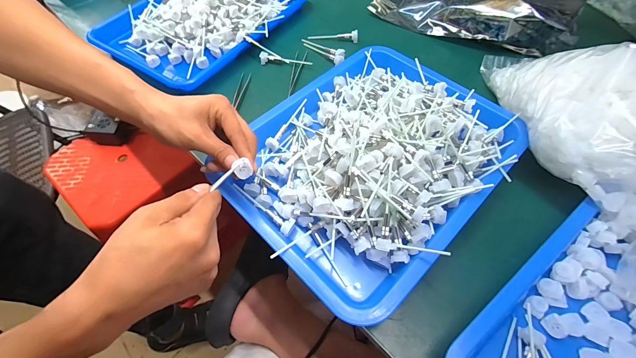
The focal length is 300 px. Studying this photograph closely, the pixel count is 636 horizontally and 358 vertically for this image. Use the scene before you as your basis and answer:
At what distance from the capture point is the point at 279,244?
29.5cm

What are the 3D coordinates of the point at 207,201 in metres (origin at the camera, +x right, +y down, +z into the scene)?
(-0.089, 0.018, 0.245)

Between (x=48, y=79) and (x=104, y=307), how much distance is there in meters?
0.244

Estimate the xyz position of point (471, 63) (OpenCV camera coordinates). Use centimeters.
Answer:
(25.2, -18.9, 49.8)

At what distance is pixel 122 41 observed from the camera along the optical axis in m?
0.530

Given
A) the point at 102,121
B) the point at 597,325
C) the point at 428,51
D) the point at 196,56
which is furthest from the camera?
the point at 102,121

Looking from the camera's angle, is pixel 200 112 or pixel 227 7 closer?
pixel 200 112

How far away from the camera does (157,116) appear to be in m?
0.290

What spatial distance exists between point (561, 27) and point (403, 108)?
1.043 feet

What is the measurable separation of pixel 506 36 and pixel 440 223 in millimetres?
361

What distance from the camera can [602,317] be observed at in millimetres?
276

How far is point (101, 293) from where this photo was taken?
192 millimetres

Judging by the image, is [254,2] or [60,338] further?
[254,2]

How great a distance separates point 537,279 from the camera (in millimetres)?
288

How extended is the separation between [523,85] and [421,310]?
0.300m

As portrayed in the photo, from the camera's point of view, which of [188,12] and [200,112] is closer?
[200,112]

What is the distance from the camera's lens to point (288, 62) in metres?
0.493

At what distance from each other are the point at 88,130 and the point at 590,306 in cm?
95.5

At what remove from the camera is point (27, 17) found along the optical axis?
0.287 metres

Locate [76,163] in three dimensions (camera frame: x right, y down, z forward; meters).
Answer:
(-0.583, -0.038, 0.735)

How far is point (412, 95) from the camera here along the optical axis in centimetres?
35.9

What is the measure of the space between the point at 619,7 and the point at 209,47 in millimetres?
728

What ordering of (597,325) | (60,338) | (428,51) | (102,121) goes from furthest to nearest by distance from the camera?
1. (102,121)
2. (428,51)
3. (597,325)
4. (60,338)
